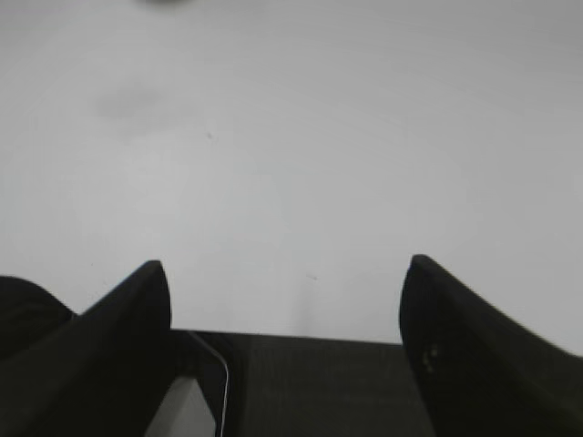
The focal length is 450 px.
camera range to the point at 311,247:
278mm
Euclidean distance the point at 268,47 to the point at 206,136:
73mm
the point at 448,80 depth value:
298mm
depth to the point at 206,136:
289mm
